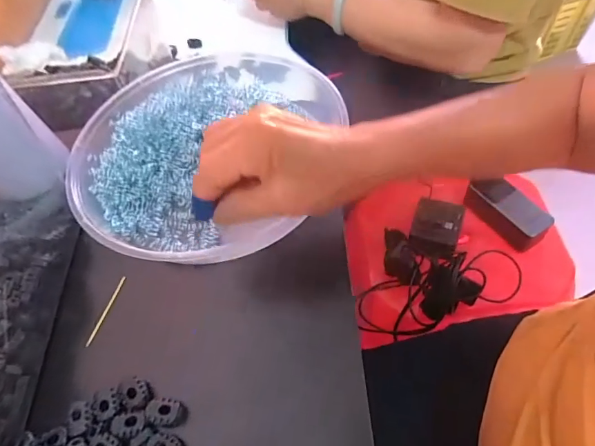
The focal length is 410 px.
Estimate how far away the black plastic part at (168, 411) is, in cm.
26.8
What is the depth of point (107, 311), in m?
0.308
